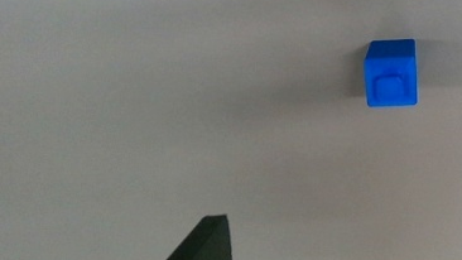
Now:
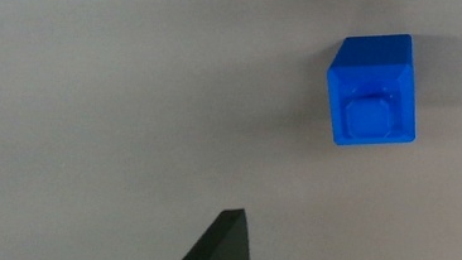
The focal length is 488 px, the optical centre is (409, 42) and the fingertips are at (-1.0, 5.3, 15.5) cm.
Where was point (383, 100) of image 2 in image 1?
[398, 77]
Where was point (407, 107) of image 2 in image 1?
[412, 83]
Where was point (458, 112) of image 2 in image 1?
[446, 90]
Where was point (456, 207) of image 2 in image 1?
[444, 155]
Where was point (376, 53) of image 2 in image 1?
[393, 50]
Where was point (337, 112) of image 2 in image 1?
[370, 85]
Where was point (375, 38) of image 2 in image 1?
[391, 41]
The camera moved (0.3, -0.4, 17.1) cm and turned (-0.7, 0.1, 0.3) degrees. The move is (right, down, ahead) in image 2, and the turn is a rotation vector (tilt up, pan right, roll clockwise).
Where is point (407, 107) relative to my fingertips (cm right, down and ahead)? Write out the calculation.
Same point in image 1: (412, 83)
Lens distortion: small
Without the rotation = (412, 83) rotated by (0.7, -0.1, -0.3) degrees = (411, 77)
Parallax in y = 77 − 107 = -30 px
Pixels from centre = 77 − 42 = 35 px
Depth = (focal length × move down − pixels from centre × move ahead) ÷ parallax = (488 × (-0.4) − 35 × 17.1) ÷ (-30) = (-195.2 − 598.5) ÷ (-30) = -793.7 ÷ (-30) = 26.5 cm
Right of the camera = (x − centre x) × depth ÷ focal length = (407 − 409) × 26.5 ÷ 488 = -0.1 cm
Down from the camera = (y − centre y) × depth ÷ focal length = (107 − 42) × 26.5 ÷ 488 = 3.5 cm
Offset = (right, down, depth) − fingertips = (-0.1, 3.5, 26.5) − (-1.0, 5.3, 15.5) = (0.9, -1.8, 11.0) cm
Between the fingers? no
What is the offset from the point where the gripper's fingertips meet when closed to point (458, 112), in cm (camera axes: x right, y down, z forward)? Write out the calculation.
Same point in image 1: (446, 90)
Lens distortion: small
Without the rotation = (446, 90) rotated by (0.7, -0.1, -0.3) degrees = (445, 84)
Parallax in y = 84 − 112 = -28 px
Pixels from centre = 84 − 42 = 42 px
Depth = (focal length × move down − pixels from centre × move ahead) ÷ parallax = (488 × (-0.4) − 42 × 17.1) ÷ (-28) = (-195.2 − 718.2) ÷ (-28) = -913.4 ÷ (-28) = 32.6 cm
Right of the camera = (x − centre x) × depth ÷ focal length = (458 − 409) × 32.6 ÷ 488 = 3.3 cm
Down from the camera = (y − centre y) × depth ÷ focal length = (112 − 42) × 32.6 ÷ 488 = 4.7 cm
Offset = (right, down, depth) − fingertips = (3.3, 4.7, 32.6) − (-1.0, 5.3, 15.5) = (4.3, -0.6, 17.1) cm
Between the fingers? no
